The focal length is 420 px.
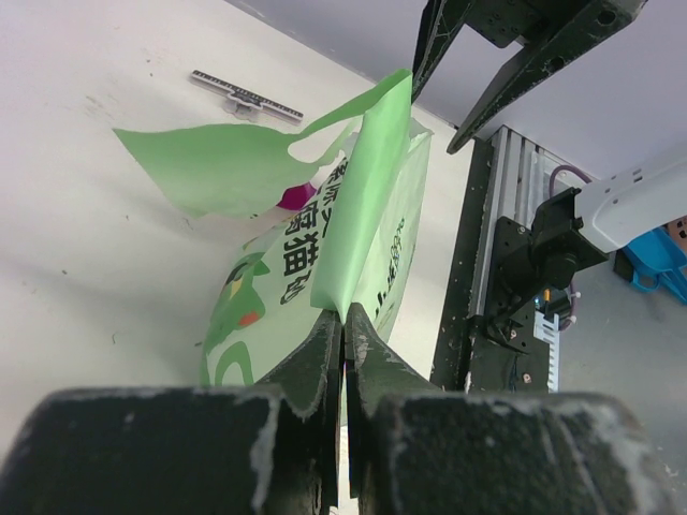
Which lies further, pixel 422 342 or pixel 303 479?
pixel 422 342

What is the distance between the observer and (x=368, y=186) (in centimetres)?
13.8

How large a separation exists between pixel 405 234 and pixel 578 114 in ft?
2.08

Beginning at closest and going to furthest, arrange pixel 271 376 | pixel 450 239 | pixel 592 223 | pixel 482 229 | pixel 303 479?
pixel 303 479
pixel 271 376
pixel 592 223
pixel 450 239
pixel 482 229

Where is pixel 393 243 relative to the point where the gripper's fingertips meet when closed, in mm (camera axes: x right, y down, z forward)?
(21, -25, 31)

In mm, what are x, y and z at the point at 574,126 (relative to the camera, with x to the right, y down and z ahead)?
(376, -219, 695)

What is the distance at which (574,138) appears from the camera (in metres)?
0.71

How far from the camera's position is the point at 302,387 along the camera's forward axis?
0.08 m

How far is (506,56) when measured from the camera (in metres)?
0.63

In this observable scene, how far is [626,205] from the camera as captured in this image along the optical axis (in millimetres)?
396

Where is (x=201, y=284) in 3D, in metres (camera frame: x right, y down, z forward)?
(-0.148, 0.028, 0.415)

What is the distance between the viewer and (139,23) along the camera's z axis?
1.764 feet

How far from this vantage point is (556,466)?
1.18 inches

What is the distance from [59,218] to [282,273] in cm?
29.2

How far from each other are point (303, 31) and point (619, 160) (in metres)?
0.59

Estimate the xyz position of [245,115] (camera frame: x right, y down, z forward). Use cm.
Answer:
(-13.4, -18.1, 53.3)

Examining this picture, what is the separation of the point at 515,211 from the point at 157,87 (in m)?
0.53

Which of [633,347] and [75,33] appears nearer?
[75,33]

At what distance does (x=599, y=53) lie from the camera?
594 millimetres

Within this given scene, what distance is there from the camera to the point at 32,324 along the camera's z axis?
1.140 ft

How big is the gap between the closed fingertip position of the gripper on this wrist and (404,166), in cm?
6.5

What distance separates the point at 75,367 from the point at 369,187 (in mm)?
334

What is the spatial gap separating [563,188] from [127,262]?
0.67 metres

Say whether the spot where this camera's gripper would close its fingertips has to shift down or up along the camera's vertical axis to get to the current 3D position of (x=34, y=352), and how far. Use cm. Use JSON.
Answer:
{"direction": "down", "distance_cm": 5.9}

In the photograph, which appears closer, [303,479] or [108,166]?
[303,479]

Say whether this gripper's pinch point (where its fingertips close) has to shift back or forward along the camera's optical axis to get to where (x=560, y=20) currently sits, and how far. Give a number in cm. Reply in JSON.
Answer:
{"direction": "forward", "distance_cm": 6.7}

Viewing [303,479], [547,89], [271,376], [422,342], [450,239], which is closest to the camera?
[303,479]
